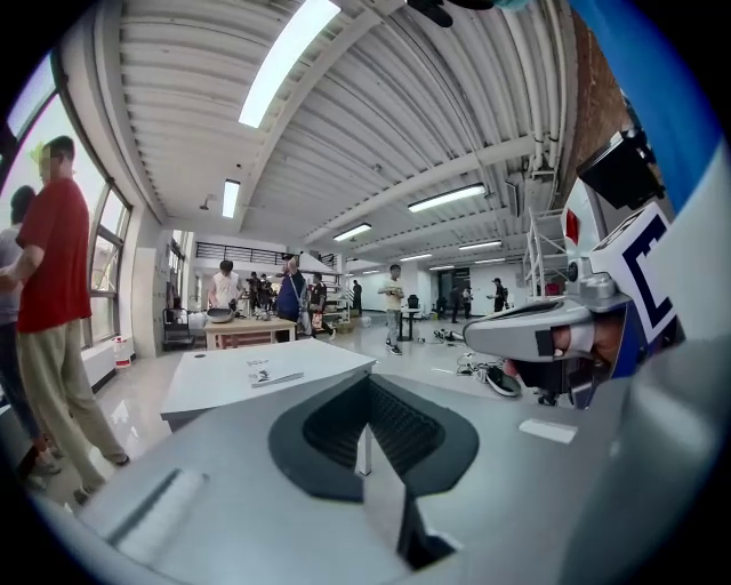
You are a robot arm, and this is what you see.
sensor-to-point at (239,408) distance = 0.37 m
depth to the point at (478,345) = 0.14 m
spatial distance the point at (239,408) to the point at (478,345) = 0.59 m
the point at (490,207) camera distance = 2.91 m
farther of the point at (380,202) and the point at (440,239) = the point at (440,239)
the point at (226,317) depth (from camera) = 1.73 m
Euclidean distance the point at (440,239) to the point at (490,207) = 2.11 m
